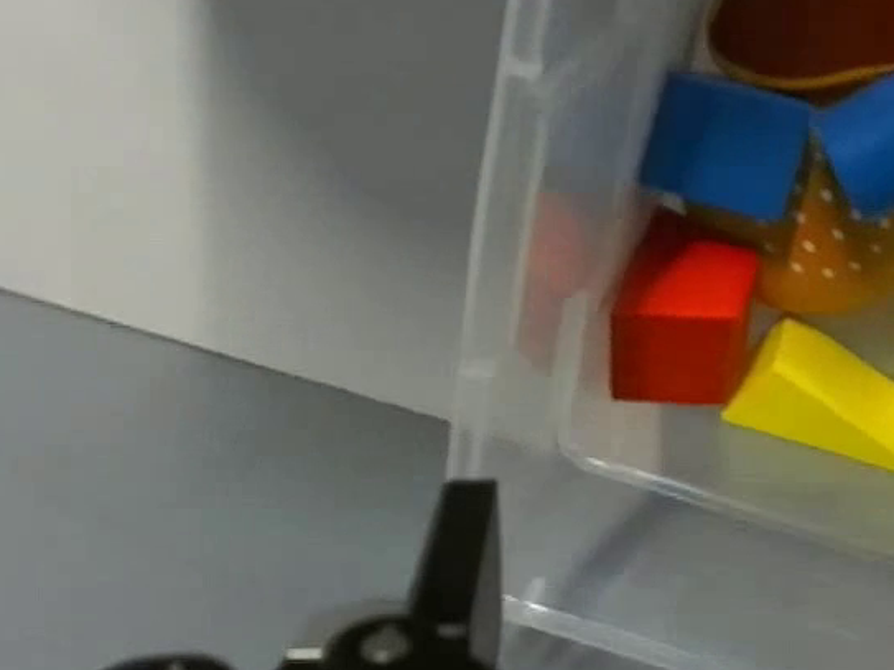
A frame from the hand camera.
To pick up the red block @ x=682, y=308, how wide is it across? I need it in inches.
Maybe 1.3 in.
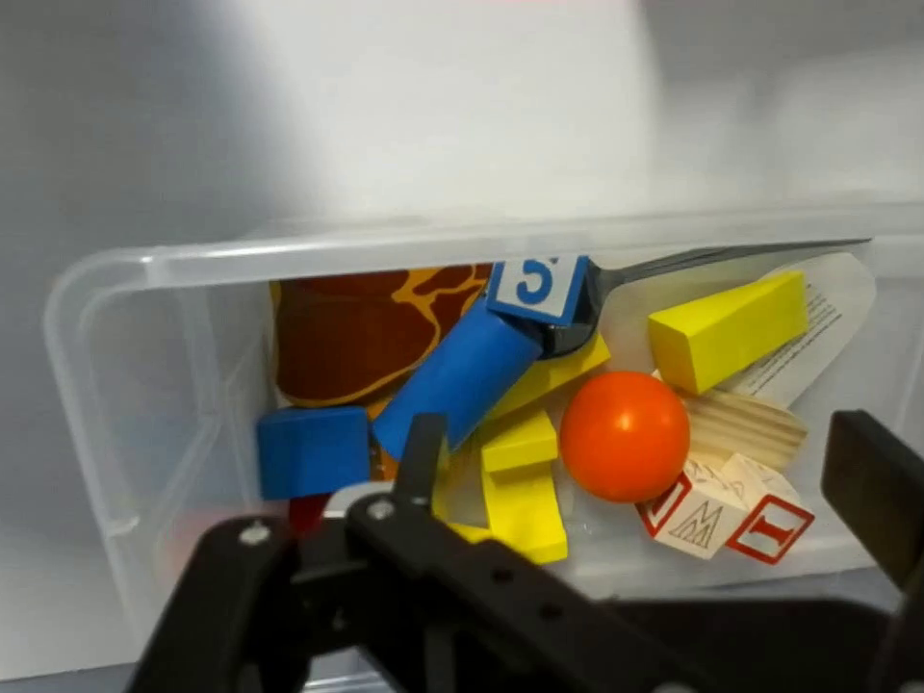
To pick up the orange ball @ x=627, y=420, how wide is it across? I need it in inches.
Maybe 1.9 in.
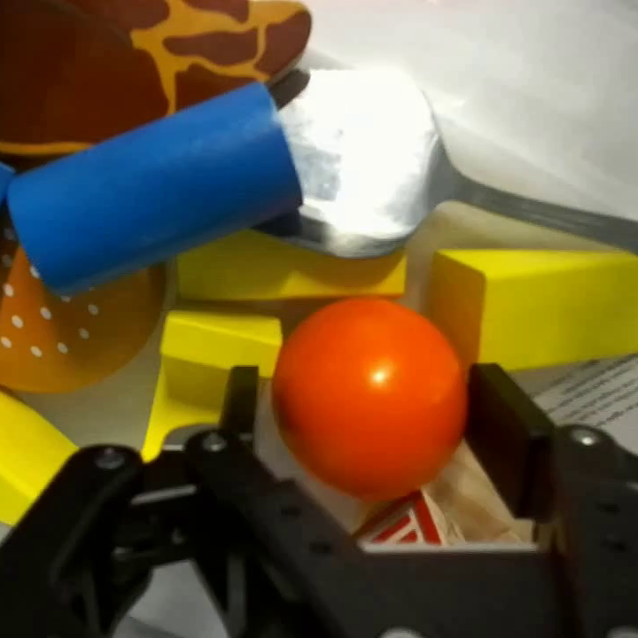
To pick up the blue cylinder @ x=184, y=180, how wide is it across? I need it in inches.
Maybe 1.0 in.
